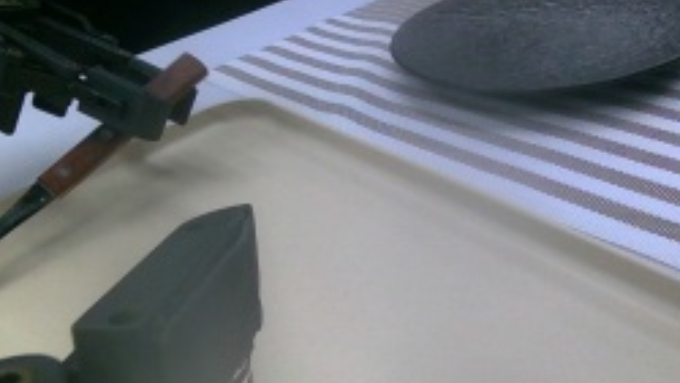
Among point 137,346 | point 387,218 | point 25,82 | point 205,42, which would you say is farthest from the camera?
point 205,42

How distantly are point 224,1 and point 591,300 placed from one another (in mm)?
789

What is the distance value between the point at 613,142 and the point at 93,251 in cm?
26.0

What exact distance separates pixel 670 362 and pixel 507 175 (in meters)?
0.128

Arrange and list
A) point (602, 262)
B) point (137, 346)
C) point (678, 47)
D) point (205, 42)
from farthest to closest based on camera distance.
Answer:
1. point (205, 42)
2. point (678, 47)
3. point (602, 262)
4. point (137, 346)

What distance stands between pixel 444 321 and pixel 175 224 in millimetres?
155

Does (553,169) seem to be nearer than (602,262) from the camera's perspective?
No

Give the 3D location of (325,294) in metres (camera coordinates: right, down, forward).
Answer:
(-0.005, 0.041, 0.236)

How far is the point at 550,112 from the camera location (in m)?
0.320

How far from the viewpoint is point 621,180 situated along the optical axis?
0.255 meters

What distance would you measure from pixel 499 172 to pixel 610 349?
12.0 centimetres

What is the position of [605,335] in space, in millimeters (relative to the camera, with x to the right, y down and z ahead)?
(87, 48, 184)

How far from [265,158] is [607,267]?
200 mm

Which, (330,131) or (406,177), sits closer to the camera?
(406,177)

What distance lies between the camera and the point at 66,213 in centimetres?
33.8

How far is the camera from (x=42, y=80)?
29.0 cm

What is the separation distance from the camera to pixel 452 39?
0.416m

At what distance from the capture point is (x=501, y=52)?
38.6cm

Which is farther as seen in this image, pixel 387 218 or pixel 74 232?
pixel 74 232

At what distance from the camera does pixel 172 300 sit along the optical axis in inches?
2.64

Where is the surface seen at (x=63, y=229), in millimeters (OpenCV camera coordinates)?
(-139, 20, 324)

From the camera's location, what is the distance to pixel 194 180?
0.339 metres

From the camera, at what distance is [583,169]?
0.268m
